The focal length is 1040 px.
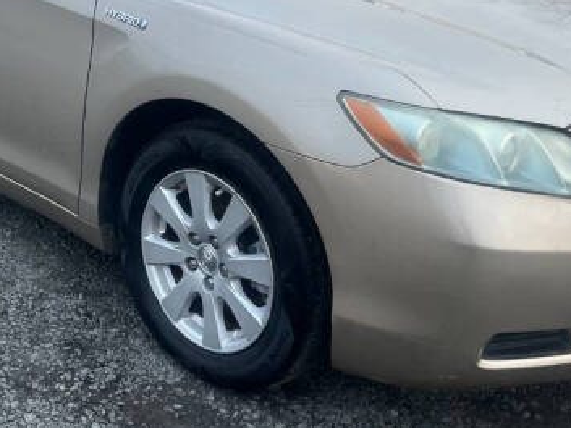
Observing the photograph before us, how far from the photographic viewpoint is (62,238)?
3763 mm

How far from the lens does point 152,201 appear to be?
2864 millimetres

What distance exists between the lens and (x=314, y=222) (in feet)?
8.11

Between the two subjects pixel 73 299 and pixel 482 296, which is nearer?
pixel 482 296

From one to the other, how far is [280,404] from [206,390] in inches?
8.3

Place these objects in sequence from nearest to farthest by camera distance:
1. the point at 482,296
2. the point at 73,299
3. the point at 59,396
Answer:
the point at 482,296 → the point at 59,396 → the point at 73,299

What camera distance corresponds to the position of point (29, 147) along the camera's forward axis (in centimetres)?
319

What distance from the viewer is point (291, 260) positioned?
251 centimetres

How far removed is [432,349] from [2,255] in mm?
1773

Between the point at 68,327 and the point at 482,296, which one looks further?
the point at 68,327

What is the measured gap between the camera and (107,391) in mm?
2856

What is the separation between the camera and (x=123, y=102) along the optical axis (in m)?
2.81

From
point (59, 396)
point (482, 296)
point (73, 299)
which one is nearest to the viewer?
point (482, 296)

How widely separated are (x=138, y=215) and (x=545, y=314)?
1162 mm

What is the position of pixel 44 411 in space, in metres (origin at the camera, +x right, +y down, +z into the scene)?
(-0.63, 0.51, 2.76)

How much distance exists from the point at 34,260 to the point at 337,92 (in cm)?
160

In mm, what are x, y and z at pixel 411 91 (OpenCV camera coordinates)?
(286, -280, 2351)

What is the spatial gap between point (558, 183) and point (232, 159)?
0.78m

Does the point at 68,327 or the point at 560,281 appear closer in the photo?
the point at 560,281

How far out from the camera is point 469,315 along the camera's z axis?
2.34 metres

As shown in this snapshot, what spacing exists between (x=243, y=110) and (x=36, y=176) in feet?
3.17

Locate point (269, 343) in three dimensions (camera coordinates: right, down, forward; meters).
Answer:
(-0.04, 0.32, 2.66)

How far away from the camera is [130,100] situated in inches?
110
